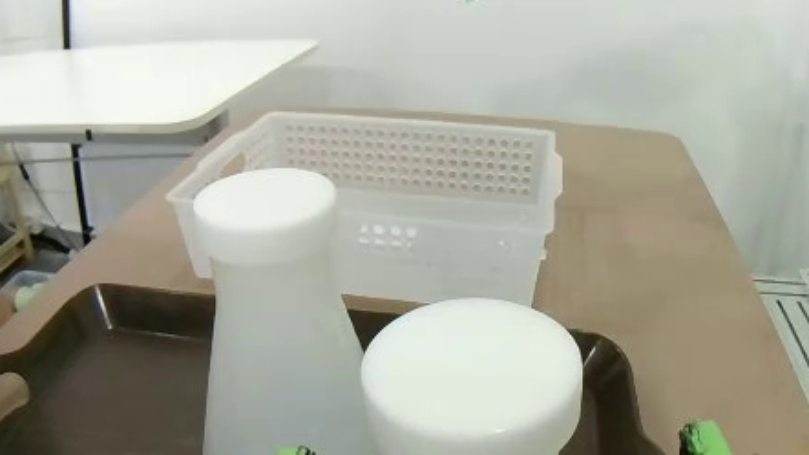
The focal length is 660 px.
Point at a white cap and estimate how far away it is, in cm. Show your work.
Location: (265, 216)
Edges: (197, 224), (335, 208)
Apparent size = √((335 - 197)² + (224 - 208)²) = 139 px
Physical size ≈ 4.7 cm
Distance = focal length · physical size / apparent size = 660 · 4.7 / 139 = 22.3 cm
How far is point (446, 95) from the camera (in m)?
1.521
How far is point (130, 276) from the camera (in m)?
0.494
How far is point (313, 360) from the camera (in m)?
0.231
